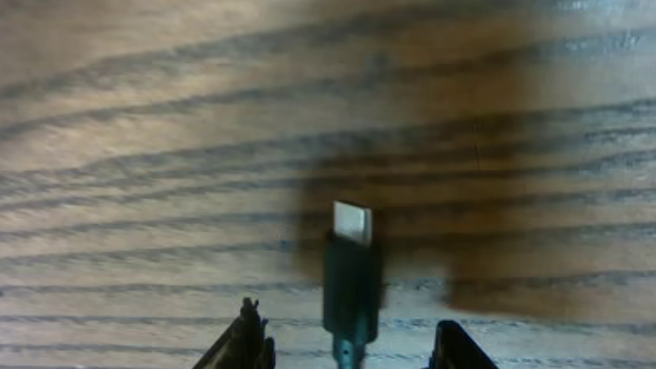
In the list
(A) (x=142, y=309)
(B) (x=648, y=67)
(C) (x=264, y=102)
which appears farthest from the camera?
(A) (x=142, y=309)

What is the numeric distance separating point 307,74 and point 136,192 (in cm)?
4.7

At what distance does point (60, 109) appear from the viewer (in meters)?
0.12

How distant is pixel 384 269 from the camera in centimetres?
11.0

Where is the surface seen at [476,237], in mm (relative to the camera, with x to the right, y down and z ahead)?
(29, 10, 103)

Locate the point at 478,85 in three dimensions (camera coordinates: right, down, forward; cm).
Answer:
(2.7, -1.8, 9.6)

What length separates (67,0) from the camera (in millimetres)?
114

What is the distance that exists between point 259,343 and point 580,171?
6.3 centimetres

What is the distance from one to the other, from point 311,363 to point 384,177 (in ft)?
0.15

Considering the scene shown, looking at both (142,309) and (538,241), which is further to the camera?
(142,309)

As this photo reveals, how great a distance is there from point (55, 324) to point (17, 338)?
13mm

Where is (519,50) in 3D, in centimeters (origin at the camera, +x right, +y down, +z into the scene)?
(3.4, -2.4, 9.3)

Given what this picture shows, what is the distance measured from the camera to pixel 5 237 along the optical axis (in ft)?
0.44

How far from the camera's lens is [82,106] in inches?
4.71

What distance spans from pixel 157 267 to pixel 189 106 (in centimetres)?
3.8

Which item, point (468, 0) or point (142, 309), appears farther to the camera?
point (142, 309)

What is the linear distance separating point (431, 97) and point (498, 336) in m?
0.05

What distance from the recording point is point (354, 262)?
106mm

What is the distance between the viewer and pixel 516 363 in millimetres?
107

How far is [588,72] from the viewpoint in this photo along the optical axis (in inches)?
3.58

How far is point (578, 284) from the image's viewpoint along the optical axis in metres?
0.10

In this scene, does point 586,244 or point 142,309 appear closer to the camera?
point 586,244

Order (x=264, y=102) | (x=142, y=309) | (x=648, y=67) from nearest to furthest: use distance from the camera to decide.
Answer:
(x=648, y=67), (x=264, y=102), (x=142, y=309)
